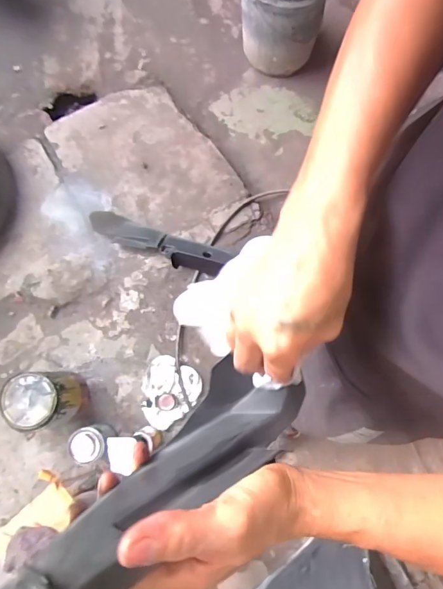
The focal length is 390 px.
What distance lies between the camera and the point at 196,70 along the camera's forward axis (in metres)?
1.52

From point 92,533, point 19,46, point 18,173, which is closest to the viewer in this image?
point 92,533

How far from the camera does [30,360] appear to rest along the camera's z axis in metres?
1.31

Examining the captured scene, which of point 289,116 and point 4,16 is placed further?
point 4,16

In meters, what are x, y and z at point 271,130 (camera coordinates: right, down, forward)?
(0.188, -0.602, 1.455)

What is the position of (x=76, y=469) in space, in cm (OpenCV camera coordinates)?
(-45.0, 54.8, 123.8)

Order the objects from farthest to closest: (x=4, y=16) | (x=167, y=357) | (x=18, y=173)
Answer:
(x=4, y=16) > (x=18, y=173) > (x=167, y=357)

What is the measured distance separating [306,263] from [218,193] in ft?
3.81

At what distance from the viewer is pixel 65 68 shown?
62.46 inches

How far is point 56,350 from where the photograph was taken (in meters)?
1.31

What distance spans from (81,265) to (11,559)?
0.82m

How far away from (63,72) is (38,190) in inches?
20.07

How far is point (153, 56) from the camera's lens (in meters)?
1.54

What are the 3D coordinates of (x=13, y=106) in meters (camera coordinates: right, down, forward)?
(-0.771, -0.700, 1.537)

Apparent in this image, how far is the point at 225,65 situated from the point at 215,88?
3.76 inches

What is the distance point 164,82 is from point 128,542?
5.337 feet

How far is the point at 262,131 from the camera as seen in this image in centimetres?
146.6

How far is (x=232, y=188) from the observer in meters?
1.39

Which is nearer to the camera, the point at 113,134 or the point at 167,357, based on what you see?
the point at 167,357

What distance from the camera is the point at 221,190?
138.1 centimetres

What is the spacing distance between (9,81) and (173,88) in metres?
0.64

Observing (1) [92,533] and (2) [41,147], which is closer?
(1) [92,533]

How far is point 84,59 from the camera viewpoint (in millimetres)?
1580
